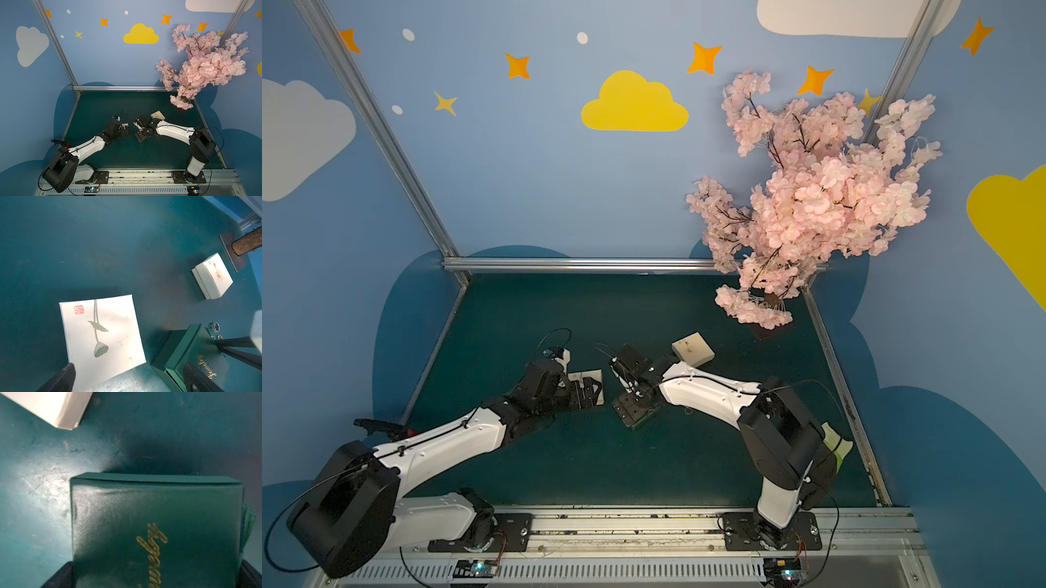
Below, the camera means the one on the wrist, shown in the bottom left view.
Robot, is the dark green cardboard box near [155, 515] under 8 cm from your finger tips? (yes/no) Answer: yes
